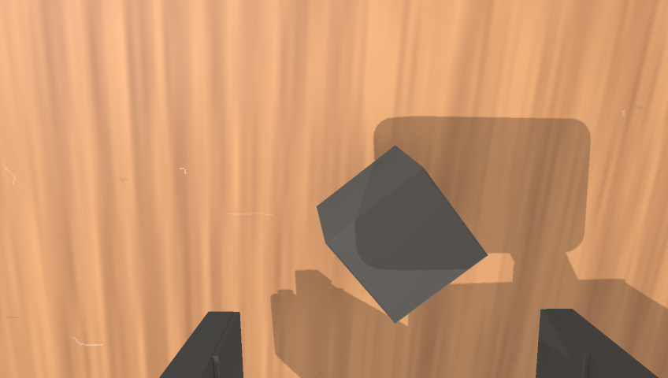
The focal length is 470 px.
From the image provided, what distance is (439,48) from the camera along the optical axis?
141mm

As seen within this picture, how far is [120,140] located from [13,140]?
3.0 centimetres

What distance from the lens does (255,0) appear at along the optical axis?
0.432ft

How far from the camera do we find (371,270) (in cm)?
12.4

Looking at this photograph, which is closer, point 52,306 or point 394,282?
point 394,282

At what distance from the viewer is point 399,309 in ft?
0.420

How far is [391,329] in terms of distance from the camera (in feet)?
0.547

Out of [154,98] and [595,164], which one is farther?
[595,164]

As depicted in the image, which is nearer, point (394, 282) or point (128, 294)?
point (394, 282)

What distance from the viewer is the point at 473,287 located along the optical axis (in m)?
0.166

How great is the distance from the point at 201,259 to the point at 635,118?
15.1 centimetres

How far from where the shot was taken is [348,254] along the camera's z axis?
12.2cm

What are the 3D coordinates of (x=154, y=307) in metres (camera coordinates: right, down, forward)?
(-0.059, 0.039, 0.154)

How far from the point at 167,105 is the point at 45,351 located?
0.305ft

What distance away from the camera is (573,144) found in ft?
0.508

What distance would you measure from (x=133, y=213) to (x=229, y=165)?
0.034m

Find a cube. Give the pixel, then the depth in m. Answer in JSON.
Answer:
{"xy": [398, 233], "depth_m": 0.122}

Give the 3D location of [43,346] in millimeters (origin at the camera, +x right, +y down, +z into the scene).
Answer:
(-96, 52, 154)
